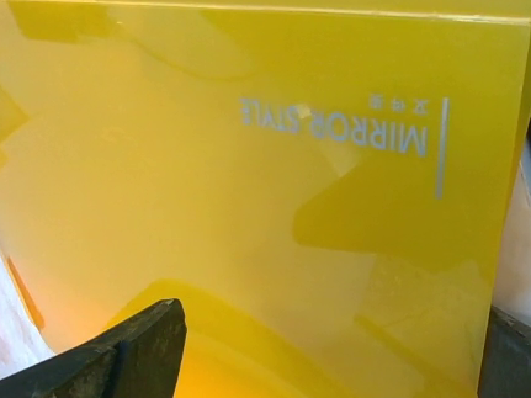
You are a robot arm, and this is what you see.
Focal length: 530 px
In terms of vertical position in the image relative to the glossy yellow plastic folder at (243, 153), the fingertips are further down.
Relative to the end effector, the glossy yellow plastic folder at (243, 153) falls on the left.
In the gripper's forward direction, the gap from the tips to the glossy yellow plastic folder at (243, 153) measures 3.8 cm.
